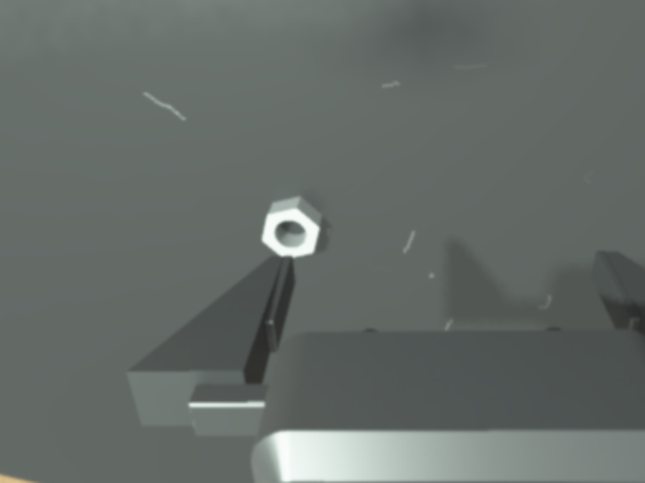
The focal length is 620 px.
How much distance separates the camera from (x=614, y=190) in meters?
0.290

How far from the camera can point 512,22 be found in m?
0.255

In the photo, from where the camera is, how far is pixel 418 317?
344 mm

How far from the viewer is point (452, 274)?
1.072ft

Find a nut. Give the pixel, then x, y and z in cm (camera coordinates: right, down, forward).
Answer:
[285, 238], at (-1.6, -0.3, 32.1)

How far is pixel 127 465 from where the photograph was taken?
433mm

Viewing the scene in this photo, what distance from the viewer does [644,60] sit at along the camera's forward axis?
256mm

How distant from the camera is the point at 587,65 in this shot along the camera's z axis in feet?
0.855
